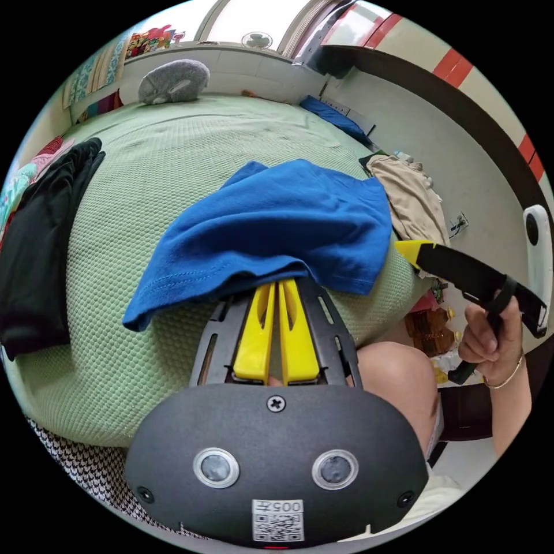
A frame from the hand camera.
distance camera the spot at pixel (410, 271) -> 10.6 inches
distance camera the spot at pixel (408, 221) -> 10.5 inches
distance camera the spot at pixel (359, 163) -> 16.1 inches
distance camera the spot at pixel (314, 366) -> 2.6 inches
distance camera the spot at pixel (146, 198) -> 6.2 inches
